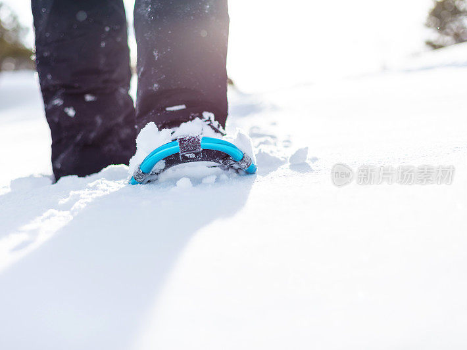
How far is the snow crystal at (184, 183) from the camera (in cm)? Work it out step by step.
Edges: (175, 183), (192, 183)
Physical size: about 3.5 cm
Apparent size = 192 - 175 = 17 px
Focal length: about 360 px
Depth = focal length * physical size / apparent size = 360 * 3.5 / 17 = 74.1 cm
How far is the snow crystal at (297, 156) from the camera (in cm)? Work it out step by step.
Edges: (288, 159), (307, 153)
Physical size: about 5.1 cm
Apparent size = sqrt((307 - 288)^2 + (159 - 153)^2) = 20 px
Depth = focal length * physical size / apparent size = 360 * 5.1 / 20 = 91.8 cm
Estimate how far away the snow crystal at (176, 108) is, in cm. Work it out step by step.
Edges: (165, 110), (186, 105)
Physical size: about 5.6 cm
Apparent size = sqrt((186 - 165)^2 + (110 - 105)^2) = 22 px
Depth = focal length * physical size / apparent size = 360 * 5.6 / 22 = 91.6 cm
